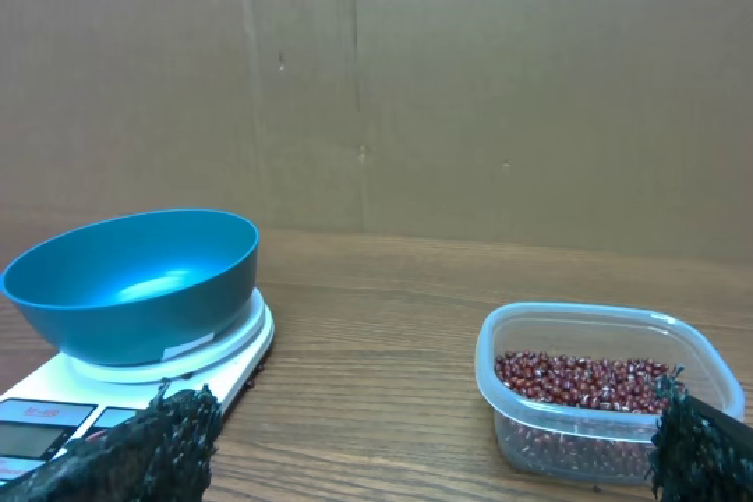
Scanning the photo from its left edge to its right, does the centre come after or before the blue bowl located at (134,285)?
After
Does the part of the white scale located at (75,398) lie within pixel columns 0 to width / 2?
Yes
